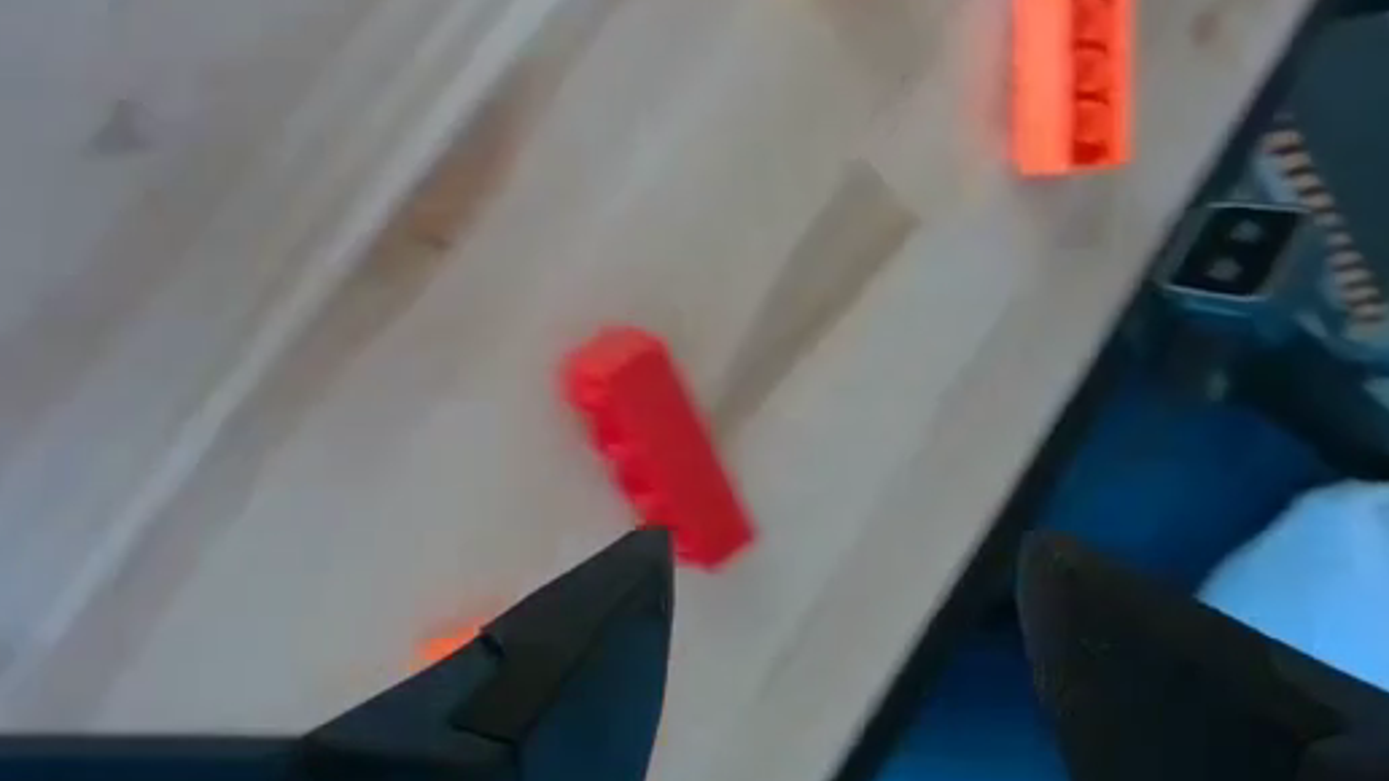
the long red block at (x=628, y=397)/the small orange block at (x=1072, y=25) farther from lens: the small orange block
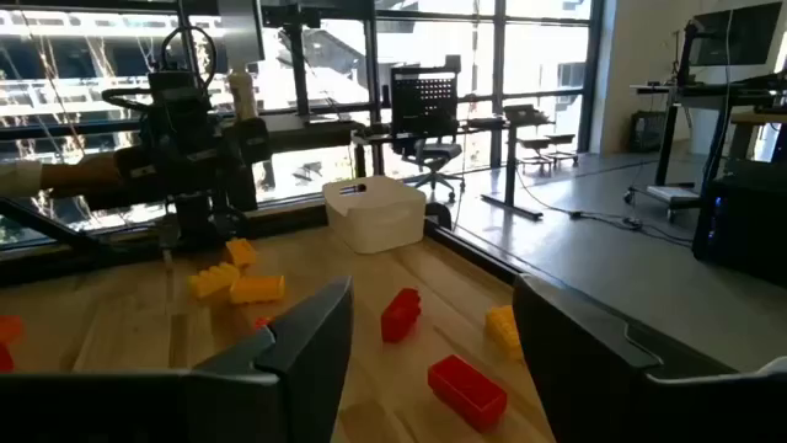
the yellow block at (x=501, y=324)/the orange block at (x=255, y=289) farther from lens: the orange block
